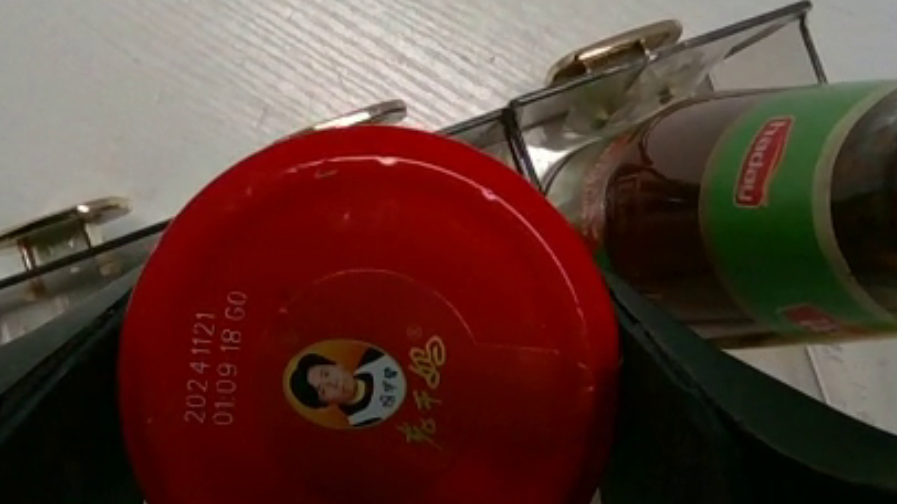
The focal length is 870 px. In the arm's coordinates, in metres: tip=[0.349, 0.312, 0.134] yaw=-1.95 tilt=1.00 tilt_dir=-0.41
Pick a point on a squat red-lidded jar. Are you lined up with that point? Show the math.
Squat red-lidded jar: at (367, 343)
Going straight down, the gripper lands at: (379, 288)
Offset right in the image ≈ -0.001 m
Offset up in the image ≈ -0.007 m
Image right, in the arm's axes = (cos(yaw), sin(yaw)) = (cos(-1.95), sin(-1.95)) = (-0.370, -0.929)
Image up, in the arm's axes = (-sin(yaw), cos(yaw)) = (0.929, -0.370)
Move = offset right * image right + offset up * image up = -0.001 * (-0.370, -0.929) + (-0.007) * (0.929, -0.370) = (-0.006, 0.004) m
Target = tip + move = (0.349, 0.312) + (-0.006, 0.004) = (0.343, 0.316) m
Distance to move = sqrt((-0.006)^2 + 0.004^2) = 0.007 m
Lined up (within 0.02 m)? 0.007 < 0.02, so yes
